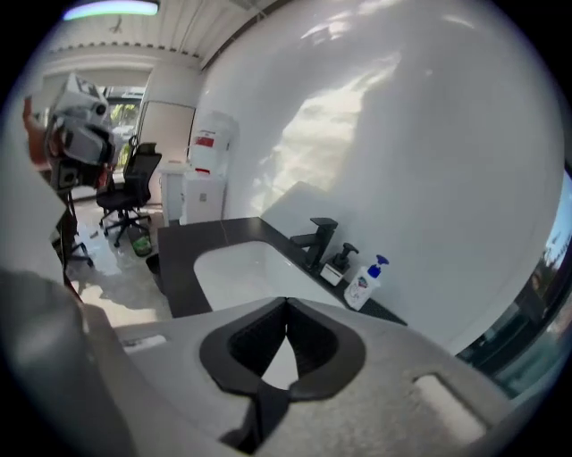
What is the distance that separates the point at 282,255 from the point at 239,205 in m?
0.542

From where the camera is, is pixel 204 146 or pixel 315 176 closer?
pixel 315 176

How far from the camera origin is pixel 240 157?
0.808 metres

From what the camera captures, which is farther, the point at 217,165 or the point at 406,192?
the point at 217,165

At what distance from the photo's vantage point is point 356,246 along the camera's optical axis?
16.53 inches

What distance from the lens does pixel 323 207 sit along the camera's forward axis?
1.585ft

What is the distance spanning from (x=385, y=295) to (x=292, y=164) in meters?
0.613

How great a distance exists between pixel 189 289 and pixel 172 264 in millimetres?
102

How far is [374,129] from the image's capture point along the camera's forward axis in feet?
1.043

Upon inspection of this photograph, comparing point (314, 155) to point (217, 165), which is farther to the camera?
point (217, 165)

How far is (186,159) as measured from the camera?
2.058 meters

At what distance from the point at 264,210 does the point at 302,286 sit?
439 mm

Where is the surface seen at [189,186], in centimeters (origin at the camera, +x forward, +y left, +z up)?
(77.8, 66.3, 28.9)

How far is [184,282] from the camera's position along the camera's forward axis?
0.911 feet

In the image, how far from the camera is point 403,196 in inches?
11.99

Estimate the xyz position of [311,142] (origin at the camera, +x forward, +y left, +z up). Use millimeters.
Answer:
(469, -97, 337)

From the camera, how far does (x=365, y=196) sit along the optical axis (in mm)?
377
